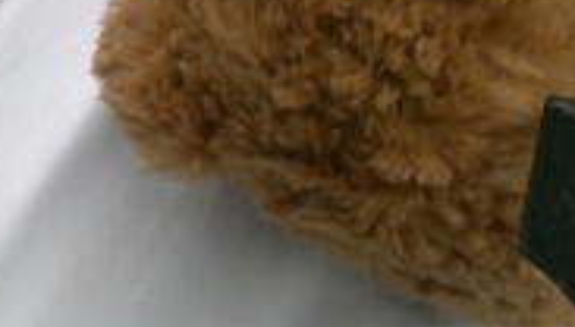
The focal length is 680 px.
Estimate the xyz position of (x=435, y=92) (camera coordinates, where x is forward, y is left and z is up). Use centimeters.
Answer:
(11.6, -2.3, 1.2)

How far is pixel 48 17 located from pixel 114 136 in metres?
0.061

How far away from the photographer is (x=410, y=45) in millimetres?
116

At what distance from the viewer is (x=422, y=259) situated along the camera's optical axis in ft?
0.434

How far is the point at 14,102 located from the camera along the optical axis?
0.782 feet

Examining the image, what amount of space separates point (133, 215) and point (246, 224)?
3.7 centimetres

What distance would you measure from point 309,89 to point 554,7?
0.136 feet

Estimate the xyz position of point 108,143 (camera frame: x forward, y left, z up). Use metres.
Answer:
(0.233, 0.063, 0.007)

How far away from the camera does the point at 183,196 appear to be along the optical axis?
0.228 m

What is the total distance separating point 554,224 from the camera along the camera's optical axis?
0.309 ft

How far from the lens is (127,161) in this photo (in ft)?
0.758

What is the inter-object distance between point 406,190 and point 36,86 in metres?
0.167

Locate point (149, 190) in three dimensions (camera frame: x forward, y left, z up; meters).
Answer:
(0.227, 0.047, -0.009)

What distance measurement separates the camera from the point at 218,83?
0.465ft

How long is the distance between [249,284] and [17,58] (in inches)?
4.79

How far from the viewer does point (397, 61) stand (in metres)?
0.116

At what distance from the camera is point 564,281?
9.4cm

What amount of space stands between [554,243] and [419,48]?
0.038 meters
